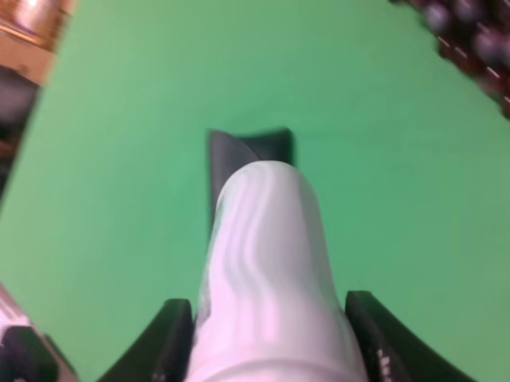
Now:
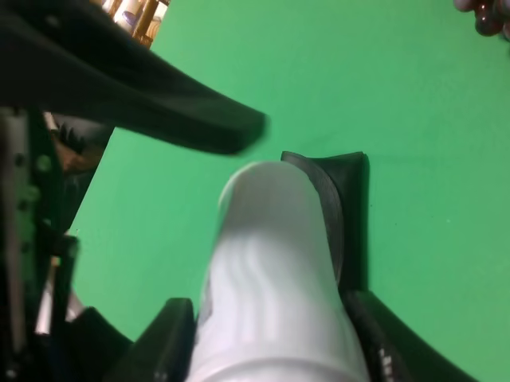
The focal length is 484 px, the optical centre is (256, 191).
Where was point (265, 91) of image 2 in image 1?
[192, 70]
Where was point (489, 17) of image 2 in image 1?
out of view
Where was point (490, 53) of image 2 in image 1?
[406, 28]
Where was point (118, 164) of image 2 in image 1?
[41, 150]
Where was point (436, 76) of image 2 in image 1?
[356, 51]
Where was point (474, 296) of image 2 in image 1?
[395, 265]
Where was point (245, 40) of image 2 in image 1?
[169, 18]
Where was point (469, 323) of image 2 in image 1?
[391, 291]
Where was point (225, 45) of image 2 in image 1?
[149, 23]
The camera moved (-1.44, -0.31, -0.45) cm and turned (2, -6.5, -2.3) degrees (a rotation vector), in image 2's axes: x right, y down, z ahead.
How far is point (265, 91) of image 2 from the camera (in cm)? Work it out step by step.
Same point in image 1: (192, 70)
Lens distortion: small
Without the rotation = (192, 70) rotated by (-2, 6.5, 2.3) degrees = (252, 87)
Disparity in x = 252 - 265 = -13 px
Pixels from centre = 252 - 256 = -4 px
Depth = (focal length · move right - pixels from centre · move ahead) / disparity = (484 · (-1.44) - (-4) · (-0.45)) / (-13) = (-696.96 - 1.8) / (-13) = -698.76 / (-13) = 53.8 cm
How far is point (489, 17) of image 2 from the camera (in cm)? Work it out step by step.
Same point in image 1: out of view, so can't triangulate
Depth by eye ≈ 32.6 cm
